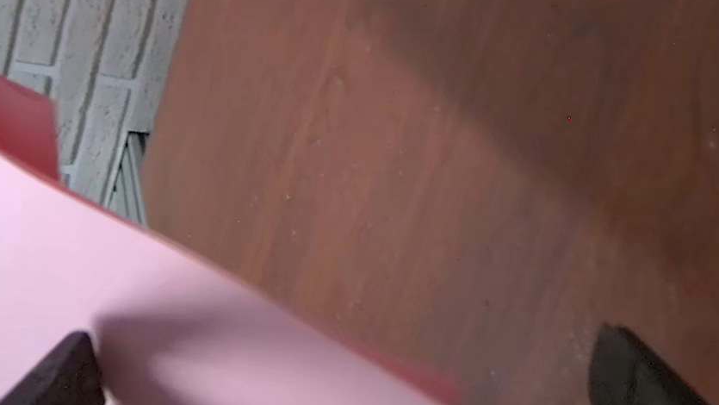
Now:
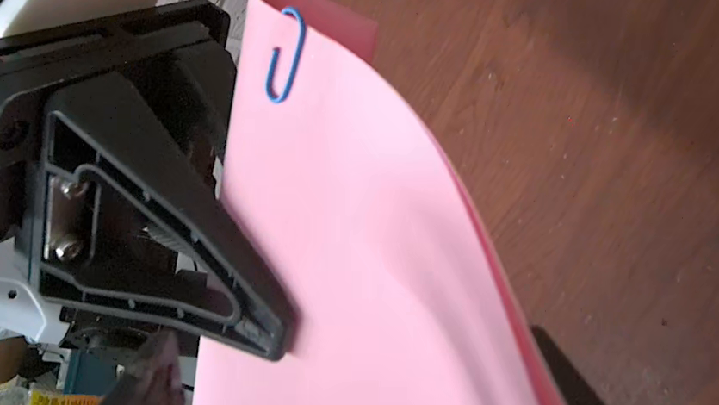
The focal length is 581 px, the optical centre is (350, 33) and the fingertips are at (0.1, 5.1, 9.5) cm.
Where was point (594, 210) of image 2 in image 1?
[426, 202]
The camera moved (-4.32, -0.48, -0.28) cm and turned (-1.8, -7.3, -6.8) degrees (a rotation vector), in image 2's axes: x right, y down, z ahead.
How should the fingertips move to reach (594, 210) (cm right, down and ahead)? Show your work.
In image 1: (426, 202)
Lens distortion: small
Corrected for the turn = (426, 202) rotated by (1.8, 7.3, 6.8) degrees = (482, 198)
Disparity in x = 482 − 594 = -112 px
Pixels from centre = 482 − 350 = 132 px
Depth = (focal length × move right − pixels from centre × move ahead) ÷ disparity = (581 × (-4.32) − 132 × (-0.28)) ÷ (-112) = (-2509.92 − (-36.96)) ÷ (-112) = -2472.96 ÷ (-112) = 22.1 cm
Right of the camera ≈ 9.3 cm
Down from the camera ≈ 6.3 cm
Offset = (right, down, depth) − fingertips = (9.3, 6.3, 22.1) − (0.1, 5.1, 9.5) = (9.2, 1.2, 12.6) cm
Between the fingers? no
